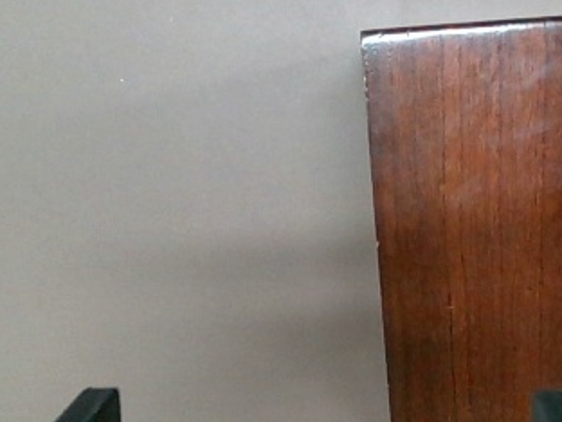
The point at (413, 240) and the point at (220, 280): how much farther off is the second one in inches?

9.2 in

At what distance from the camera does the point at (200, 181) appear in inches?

23.2 in

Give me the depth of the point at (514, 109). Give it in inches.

13.7 in

